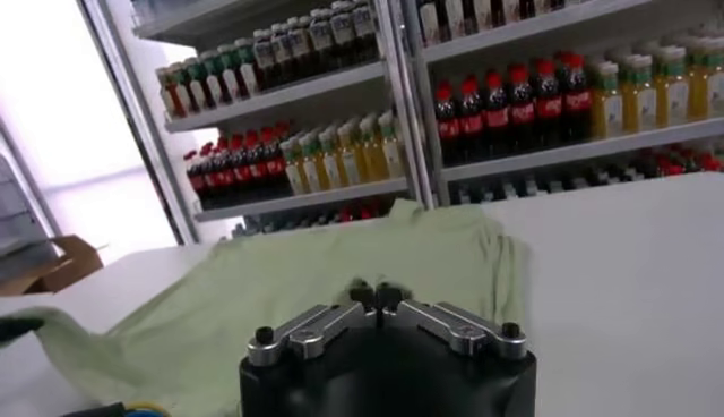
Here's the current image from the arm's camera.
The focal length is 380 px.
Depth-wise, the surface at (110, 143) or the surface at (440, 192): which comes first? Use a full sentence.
In the depth comparison of the surface at (110, 143) and the surface at (440, 192), the closer one is the surface at (440, 192).

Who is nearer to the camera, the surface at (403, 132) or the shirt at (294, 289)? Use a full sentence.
Checking the surface at (403, 132) against the shirt at (294, 289), the one with less depth is the shirt at (294, 289).

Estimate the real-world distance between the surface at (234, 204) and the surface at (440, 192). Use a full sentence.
In the real scene, the surface at (234, 204) and the surface at (440, 192) are separated by 0.77 m, point to point.

